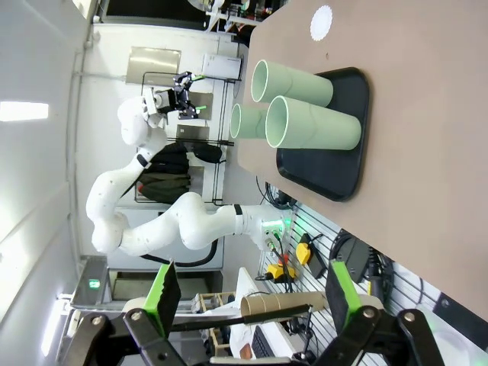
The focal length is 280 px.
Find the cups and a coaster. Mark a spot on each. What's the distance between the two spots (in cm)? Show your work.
Cups: at (316, 130), depth ~ 43.2 cm
Coaster: at (322, 23), depth ~ 56.6 cm
Difference in the image plane ~ 31.5 cm
Depth difference = 56.6 - 43.2 = 13.4 cm
Total distance = sqrt(difference in the image plane**2 + depth difference**2) = sqrt(31.5**2 + 13.4**2) = 34.2 cm
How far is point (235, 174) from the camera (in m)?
4.072
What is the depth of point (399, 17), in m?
0.347
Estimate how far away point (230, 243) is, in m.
4.235
